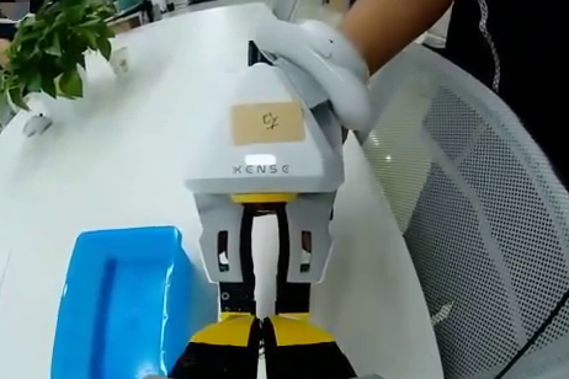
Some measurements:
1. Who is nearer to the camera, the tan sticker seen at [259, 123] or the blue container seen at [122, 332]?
The tan sticker
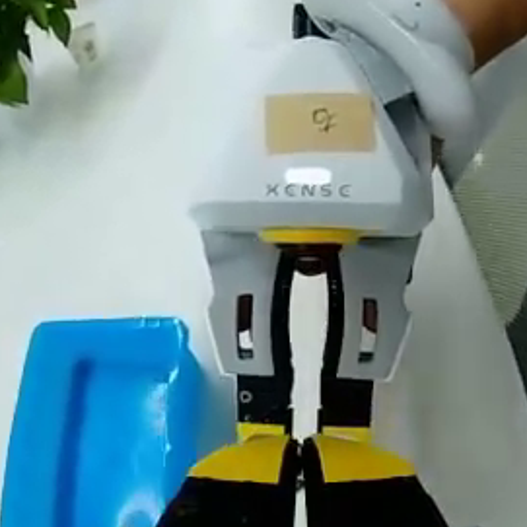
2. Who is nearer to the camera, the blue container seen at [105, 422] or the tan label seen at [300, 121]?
The tan label
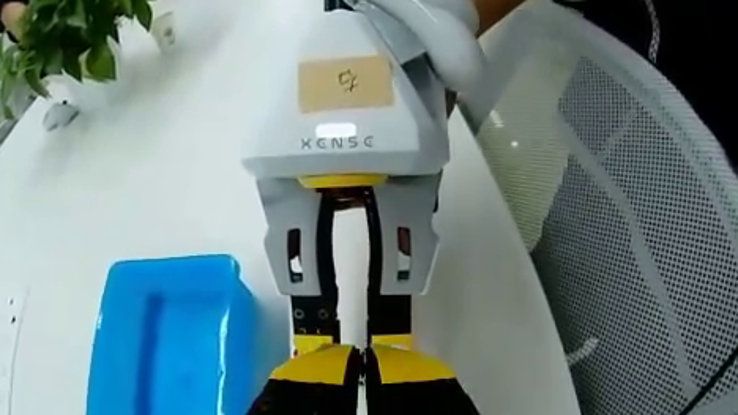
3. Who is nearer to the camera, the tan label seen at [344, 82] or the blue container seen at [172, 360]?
The tan label
